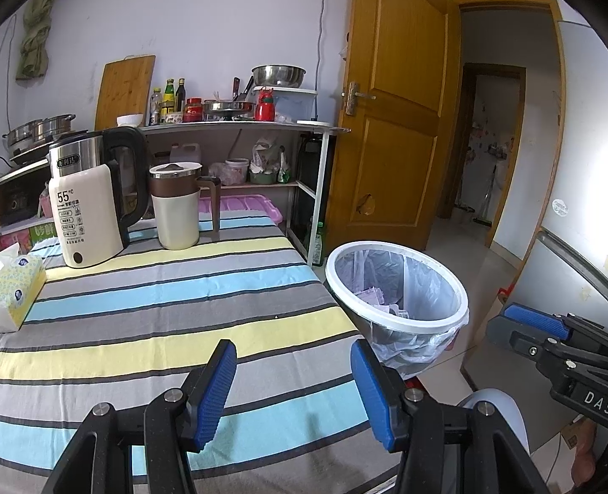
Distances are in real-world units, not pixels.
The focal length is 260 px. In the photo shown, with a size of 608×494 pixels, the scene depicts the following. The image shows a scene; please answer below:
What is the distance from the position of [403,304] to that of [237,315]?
352mm

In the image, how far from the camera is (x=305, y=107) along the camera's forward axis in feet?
3.920

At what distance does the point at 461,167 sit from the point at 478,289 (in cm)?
187.4

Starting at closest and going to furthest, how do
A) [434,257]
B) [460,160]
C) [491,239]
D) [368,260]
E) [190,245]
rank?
[190,245] < [368,260] < [434,257] < [491,239] < [460,160]

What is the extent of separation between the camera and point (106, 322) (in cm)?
23.1

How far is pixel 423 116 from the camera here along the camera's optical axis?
125.1cm

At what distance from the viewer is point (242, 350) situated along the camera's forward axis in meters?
0.238

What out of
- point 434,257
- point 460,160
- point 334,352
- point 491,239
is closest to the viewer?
point 334,352

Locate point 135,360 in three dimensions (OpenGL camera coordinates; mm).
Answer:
(-168, -108, -198)

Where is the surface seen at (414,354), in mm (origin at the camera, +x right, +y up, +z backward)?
(150, -141, -303)

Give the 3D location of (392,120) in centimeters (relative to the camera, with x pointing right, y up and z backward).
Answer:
(47.4, 69.3, -121.9)

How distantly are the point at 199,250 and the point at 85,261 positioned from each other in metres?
0.211

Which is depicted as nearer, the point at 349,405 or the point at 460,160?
the point at 349,405

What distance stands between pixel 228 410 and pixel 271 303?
152 mm

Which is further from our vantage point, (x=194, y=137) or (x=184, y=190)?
(x=194, y=137)

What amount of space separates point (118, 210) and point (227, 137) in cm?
110.5

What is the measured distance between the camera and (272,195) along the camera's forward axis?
1509mm

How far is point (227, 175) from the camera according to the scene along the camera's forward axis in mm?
1232

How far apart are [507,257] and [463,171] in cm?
123.8

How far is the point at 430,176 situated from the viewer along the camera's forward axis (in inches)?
57.79

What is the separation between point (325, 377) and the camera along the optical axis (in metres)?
0.219

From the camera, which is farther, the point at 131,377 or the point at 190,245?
the point at 190,245

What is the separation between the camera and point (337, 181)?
130.7cm
